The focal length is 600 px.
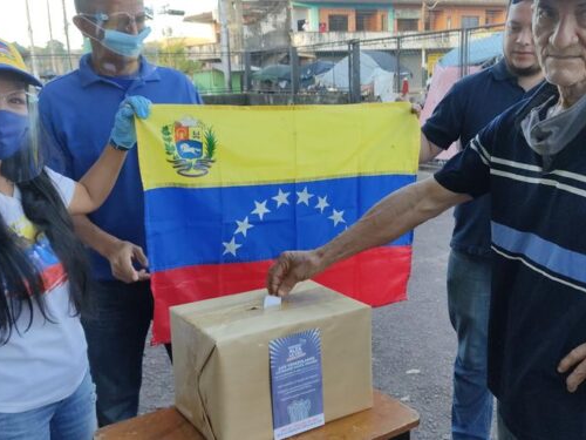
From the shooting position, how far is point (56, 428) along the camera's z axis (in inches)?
71.3

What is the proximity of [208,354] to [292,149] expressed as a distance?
1.30 metres

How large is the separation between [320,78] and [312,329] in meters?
12.7

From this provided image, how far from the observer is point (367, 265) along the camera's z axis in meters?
2.82

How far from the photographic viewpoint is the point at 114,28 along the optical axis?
2184 millimetres

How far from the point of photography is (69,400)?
1798 millimetres

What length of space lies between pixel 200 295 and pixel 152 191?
1.59 feet

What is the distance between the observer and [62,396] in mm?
1731

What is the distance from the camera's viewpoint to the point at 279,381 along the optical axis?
1513 mm

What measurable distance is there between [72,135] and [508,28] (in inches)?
69.2

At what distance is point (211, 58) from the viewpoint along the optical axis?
51.0ft

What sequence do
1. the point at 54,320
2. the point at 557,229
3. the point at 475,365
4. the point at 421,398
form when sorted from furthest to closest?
the point at 421,398 > the point at 475,365 > the point at 54,320 > the point at 557,229

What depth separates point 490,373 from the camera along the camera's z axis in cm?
174

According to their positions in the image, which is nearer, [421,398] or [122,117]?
[122,117]

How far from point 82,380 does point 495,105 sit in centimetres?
189

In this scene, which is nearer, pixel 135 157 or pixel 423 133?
pixel 135 157

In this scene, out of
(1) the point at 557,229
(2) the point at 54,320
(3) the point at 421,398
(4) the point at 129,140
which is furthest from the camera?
(3) the point at 421,398

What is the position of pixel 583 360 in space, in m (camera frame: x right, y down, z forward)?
(0.66, 0.32, 1.33)

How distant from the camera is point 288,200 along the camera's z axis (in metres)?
2.61

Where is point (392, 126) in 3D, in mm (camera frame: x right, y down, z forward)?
(460, -435, 2769)

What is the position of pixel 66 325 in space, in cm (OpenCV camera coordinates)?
(-66, 31, 176)

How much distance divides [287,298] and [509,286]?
0.63m

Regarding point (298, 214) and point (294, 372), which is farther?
point (298, 214)
